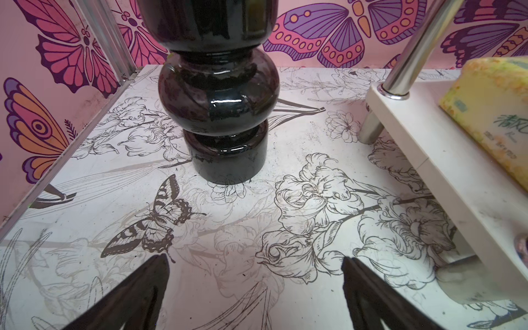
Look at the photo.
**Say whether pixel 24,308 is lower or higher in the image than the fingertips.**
In the image, pixel 24,308 appears lower than the fingertips.

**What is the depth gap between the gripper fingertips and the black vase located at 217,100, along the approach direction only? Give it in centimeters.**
Roughly 7.5 centimeters ahead of the tips.

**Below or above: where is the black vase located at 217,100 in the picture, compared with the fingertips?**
The black vase located at 217,100 appears above the fingertips in the picture.

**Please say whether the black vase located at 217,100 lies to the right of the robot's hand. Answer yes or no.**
no

